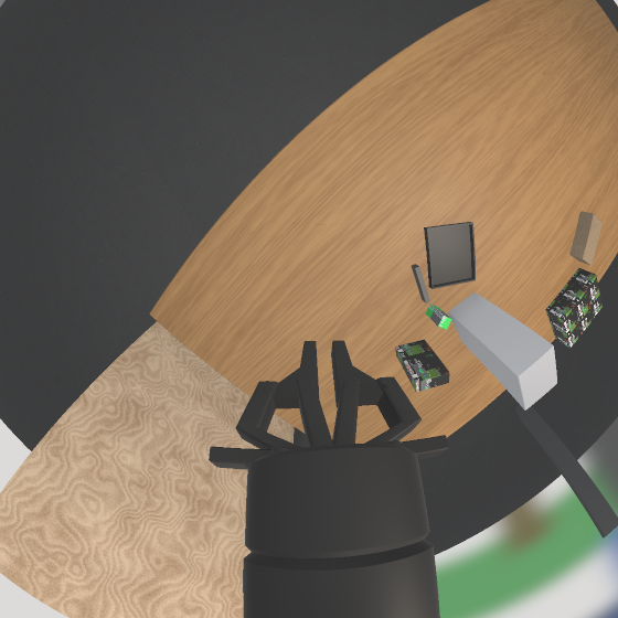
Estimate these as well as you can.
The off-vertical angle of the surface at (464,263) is 90 degrees.
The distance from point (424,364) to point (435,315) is 8.1 cm.
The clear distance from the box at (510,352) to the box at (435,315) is 2.2 cm.
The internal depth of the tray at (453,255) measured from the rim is 1.0 cm.
